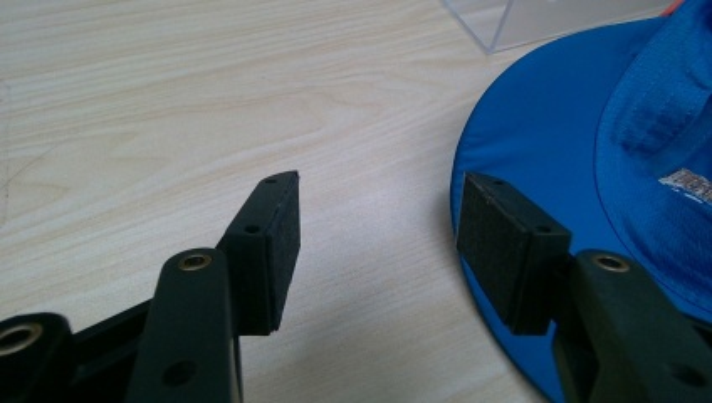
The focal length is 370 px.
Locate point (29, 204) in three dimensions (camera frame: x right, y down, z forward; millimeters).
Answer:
(-135, 1, 150)

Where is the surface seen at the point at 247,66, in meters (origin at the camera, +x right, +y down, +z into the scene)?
(-0.059, -0.073, 0.196)

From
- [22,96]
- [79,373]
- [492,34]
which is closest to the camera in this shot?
[79,373]

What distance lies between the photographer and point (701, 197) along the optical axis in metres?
0.155

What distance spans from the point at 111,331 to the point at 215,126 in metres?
0.126

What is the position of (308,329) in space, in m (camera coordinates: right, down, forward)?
(-0.017, 0.046, 0.130)

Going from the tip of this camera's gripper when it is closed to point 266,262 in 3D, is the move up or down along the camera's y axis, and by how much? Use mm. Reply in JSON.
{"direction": "down", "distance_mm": 18}

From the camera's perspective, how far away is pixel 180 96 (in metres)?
0.183

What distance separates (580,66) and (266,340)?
0.525ft

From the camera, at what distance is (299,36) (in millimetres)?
211

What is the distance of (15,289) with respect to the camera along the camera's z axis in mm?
132

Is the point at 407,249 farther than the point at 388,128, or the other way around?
the point at 388,128

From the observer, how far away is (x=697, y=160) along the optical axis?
0.539 ft

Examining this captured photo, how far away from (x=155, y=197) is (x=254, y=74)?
8.3cm

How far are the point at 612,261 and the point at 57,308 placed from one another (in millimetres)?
169

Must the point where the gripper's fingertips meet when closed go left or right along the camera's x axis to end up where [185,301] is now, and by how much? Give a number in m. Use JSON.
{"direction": "left", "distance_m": 0.034}

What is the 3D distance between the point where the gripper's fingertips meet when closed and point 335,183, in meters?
0.055

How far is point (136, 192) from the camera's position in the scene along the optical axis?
0.507ft

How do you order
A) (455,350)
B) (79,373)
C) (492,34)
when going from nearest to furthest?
(79,373), (455,350), (492,34)

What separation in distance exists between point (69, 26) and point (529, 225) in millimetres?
262

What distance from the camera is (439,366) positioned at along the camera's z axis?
0.411 feet

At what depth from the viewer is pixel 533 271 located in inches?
2.93

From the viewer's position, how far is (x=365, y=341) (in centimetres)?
12.8

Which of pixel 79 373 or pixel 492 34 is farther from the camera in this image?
pixel 492 34

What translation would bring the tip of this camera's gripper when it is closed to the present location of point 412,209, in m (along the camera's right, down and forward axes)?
(0.019, 0.008, 0.049)

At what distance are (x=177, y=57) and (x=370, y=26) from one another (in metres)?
0.112

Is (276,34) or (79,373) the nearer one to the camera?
(79,373)
